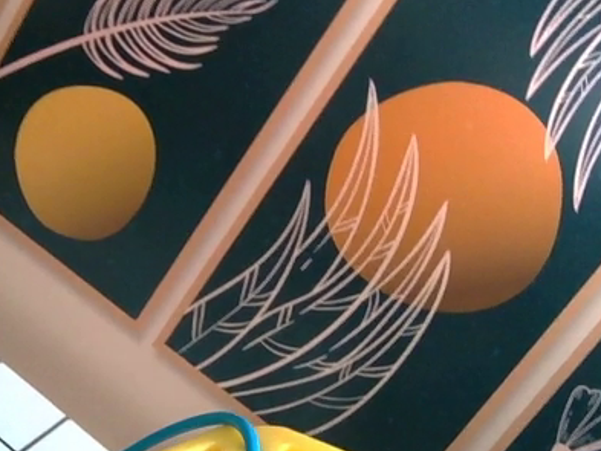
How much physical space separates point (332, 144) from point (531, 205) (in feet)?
0.664

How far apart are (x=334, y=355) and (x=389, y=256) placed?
0.121 metres

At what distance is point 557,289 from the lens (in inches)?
24.09

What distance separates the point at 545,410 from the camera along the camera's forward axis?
623mm

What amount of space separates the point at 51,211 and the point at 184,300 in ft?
0.628

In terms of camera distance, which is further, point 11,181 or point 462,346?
point 11,181

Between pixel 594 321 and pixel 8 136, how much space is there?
26.15 inches

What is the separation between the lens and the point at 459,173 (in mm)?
615

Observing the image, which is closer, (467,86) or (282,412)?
(467,86)

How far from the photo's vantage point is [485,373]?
24.71 inches

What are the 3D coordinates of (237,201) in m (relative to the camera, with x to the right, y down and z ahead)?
(-0.069, -0.026, 0.652)

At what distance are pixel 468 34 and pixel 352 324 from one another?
311 mm

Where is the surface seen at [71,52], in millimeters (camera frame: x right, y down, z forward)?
(-261, -196, 668)

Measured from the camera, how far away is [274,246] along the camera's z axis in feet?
2.132

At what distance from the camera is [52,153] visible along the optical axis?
681 millimetres

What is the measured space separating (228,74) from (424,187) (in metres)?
0.236

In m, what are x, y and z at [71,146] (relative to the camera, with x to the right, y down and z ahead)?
(-0.265, -0.092, 0.677)

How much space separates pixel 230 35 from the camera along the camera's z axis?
2.093ft

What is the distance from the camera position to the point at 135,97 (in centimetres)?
66.0

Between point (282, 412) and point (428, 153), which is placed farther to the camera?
point (282, 412)

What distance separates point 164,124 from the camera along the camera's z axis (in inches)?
25.91
